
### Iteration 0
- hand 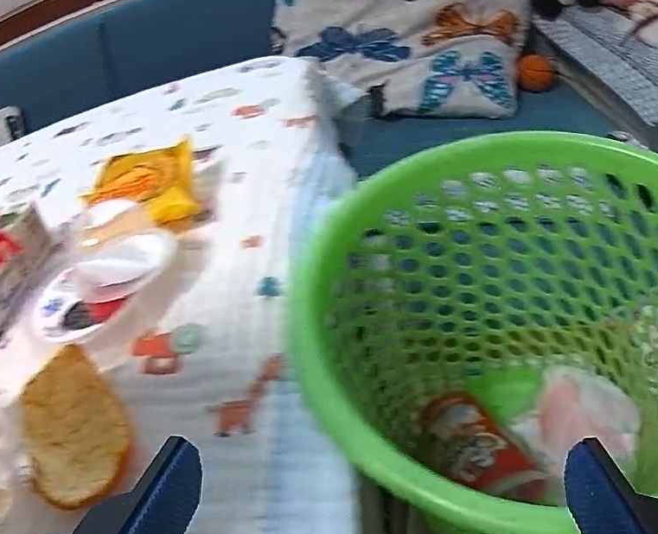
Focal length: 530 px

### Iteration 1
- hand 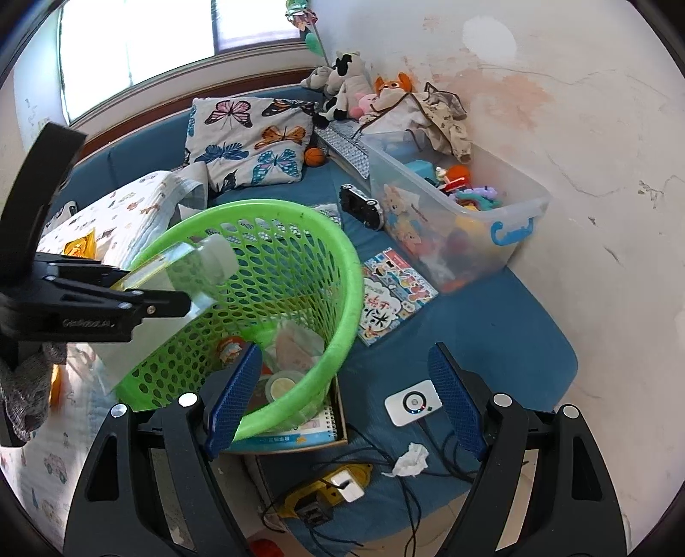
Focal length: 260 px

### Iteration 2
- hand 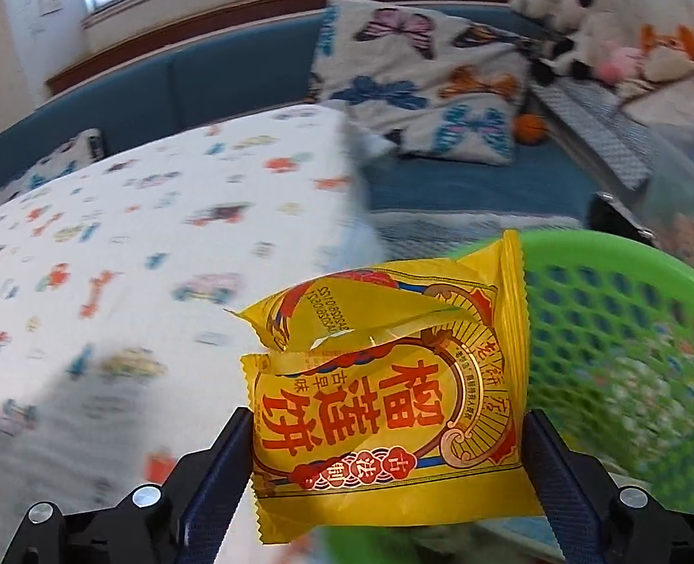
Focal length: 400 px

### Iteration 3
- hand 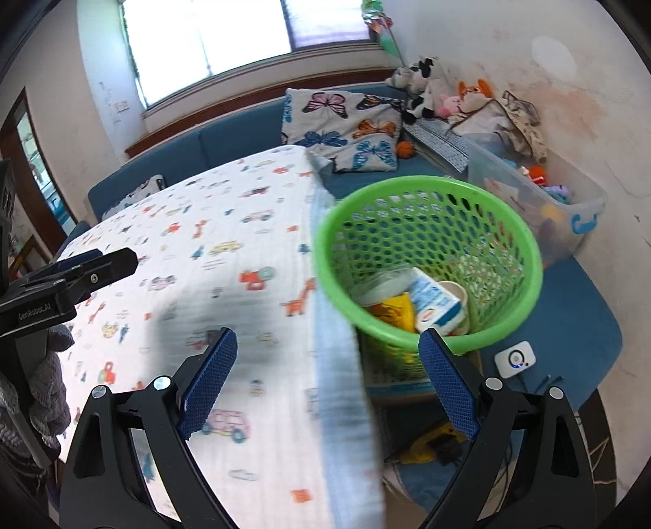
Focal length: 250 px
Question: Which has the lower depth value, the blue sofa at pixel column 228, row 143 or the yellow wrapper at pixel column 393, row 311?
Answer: the yellow wrapper

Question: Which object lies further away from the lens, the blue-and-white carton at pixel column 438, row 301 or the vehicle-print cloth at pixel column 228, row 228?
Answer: the vehicle-print cloth

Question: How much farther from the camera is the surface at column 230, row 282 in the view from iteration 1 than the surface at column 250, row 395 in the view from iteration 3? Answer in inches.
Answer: 7.4 in

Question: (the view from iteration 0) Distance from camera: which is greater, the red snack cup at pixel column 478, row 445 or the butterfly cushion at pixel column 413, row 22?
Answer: the butterfly cushion

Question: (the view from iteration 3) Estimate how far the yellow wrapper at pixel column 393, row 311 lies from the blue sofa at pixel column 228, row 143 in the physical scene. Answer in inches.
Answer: approximately 50.5 in

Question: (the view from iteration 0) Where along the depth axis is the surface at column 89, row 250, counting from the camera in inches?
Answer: approximately 11.0 in

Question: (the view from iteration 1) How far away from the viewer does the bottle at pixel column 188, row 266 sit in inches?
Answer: approximately 6.9 in

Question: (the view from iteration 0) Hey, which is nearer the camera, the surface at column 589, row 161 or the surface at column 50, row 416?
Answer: the surface at column 50, row 416

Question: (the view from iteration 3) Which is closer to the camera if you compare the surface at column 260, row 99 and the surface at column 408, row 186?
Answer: the surface at column 408, row 186

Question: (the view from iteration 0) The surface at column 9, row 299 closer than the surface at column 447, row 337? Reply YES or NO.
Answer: YES

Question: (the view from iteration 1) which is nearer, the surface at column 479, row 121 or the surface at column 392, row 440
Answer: the surface at column 392, row 440

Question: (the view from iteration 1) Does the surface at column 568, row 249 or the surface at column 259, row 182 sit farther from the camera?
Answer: the surface at column 259, row 182

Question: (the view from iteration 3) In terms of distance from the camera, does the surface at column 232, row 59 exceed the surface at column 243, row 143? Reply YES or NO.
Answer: YES

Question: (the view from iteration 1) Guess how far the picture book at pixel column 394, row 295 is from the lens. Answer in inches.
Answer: approximately 22.6 in

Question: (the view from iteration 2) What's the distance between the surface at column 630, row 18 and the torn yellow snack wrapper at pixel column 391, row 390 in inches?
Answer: approximately 47.1 in

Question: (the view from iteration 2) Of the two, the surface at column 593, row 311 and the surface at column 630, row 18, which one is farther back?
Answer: the surface at column 630, row 18

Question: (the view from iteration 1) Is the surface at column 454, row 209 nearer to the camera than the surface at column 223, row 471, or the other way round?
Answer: the surface at column 223, row 471

